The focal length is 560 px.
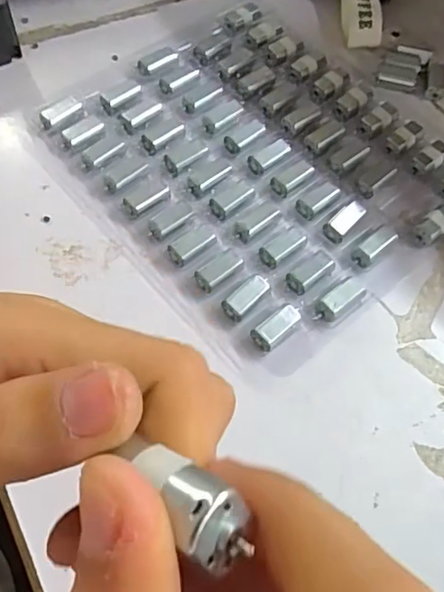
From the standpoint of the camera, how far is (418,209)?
0.37 metres

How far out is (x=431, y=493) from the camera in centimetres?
28.7

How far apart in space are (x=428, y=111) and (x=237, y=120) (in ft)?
0.47

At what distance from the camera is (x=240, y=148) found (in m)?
0.38

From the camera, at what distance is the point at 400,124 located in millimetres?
401

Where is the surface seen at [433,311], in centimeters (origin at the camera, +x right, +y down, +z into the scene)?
(12.7, 1.0, 34.1)

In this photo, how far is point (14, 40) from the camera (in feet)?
1.35

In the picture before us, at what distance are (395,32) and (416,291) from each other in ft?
0.79

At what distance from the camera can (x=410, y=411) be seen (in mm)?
308

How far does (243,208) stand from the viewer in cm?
35.9

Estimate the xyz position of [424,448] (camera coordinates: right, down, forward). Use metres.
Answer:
(0.107, 0.082, 0.298)

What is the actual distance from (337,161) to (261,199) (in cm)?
6.2

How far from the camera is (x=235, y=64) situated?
42.1 cm

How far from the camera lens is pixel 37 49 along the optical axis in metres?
0.43

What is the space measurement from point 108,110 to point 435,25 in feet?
0.89

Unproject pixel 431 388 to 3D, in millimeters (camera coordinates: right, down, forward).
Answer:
(117, 52, 316)
